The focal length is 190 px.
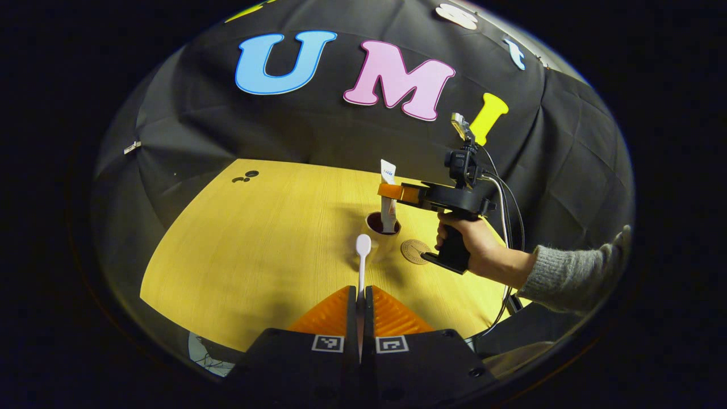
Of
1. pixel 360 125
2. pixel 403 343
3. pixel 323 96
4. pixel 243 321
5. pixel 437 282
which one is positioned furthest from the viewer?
pixel 360 125

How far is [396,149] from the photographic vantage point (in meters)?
0.678

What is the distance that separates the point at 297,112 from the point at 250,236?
1.552 ft

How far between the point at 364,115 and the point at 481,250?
580 millimetres

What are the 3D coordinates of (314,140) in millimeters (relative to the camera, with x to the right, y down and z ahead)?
(-176, -289, 616)

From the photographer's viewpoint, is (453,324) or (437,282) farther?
(437,282)

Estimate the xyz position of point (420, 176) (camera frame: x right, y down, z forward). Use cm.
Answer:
(26.6, -16.6, 78.8)

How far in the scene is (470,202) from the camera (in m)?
0.204

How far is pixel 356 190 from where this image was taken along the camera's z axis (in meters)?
0.637

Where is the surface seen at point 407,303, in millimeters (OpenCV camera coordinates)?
(94, 221, 323)

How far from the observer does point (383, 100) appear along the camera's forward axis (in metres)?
0.514

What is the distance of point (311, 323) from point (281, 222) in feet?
1.274

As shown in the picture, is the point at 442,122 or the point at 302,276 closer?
the point at 302,276

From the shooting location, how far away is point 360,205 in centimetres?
56.3

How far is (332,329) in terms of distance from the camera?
0.077 metres

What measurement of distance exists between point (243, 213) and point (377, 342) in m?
0.479

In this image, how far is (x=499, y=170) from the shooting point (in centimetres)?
78.2

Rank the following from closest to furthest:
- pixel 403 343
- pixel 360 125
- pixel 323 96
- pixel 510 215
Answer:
pixel 403 343
pixel 323 96
pixel 360 125
pixel 510 215

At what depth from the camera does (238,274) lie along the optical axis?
276 millimetres

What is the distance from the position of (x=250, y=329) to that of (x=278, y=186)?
0.484m

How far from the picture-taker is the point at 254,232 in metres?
0.377

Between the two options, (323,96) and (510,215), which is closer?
(323,96)

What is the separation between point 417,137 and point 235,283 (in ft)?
2.507
